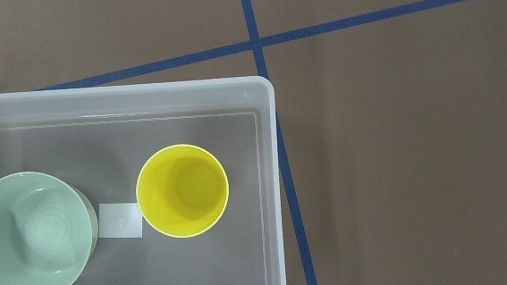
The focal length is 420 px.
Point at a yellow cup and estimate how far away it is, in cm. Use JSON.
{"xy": [182, 187], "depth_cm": 41.9}
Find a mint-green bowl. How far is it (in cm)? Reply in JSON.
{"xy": [31, 225], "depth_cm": 42.0}
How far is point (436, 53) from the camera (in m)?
0.427
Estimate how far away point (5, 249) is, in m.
0.408
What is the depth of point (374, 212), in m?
0.417
